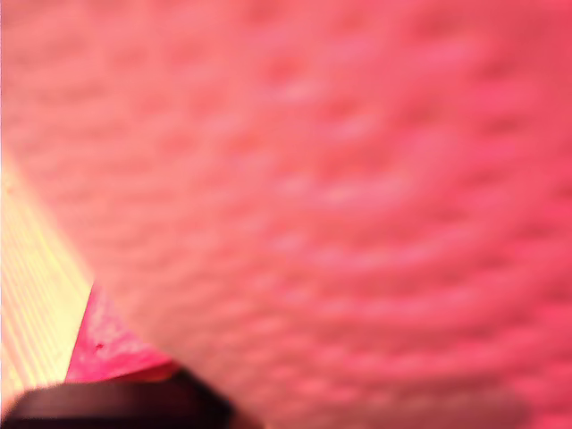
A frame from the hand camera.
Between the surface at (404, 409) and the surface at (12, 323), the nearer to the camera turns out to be the surface at (404, 409).
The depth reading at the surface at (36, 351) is 10 in.
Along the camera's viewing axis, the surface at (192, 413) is 2 in out.
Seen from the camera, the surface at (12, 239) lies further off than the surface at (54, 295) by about 2 in.
